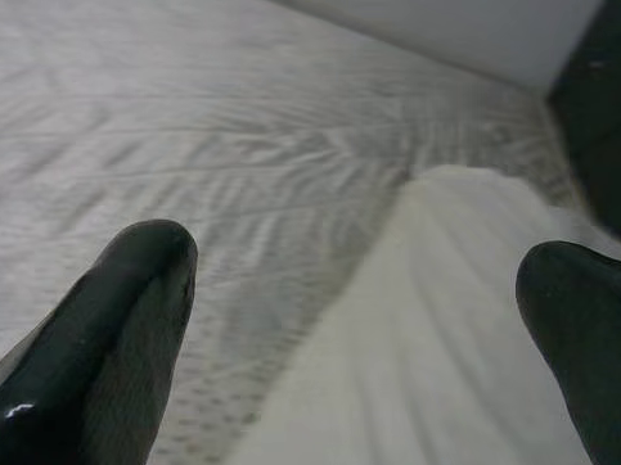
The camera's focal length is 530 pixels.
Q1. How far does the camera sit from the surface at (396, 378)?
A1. Roughly 35.3cm.

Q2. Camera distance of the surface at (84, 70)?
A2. It's roughly 81.5cm from the lens.

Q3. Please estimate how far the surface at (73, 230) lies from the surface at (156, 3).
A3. 70.1cm or so.

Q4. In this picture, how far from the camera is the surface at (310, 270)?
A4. It's roughly 61.8cm from the lens.

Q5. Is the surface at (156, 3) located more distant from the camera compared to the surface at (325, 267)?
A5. Yes

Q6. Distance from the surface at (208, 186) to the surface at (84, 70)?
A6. My estimate is 32.0cm.

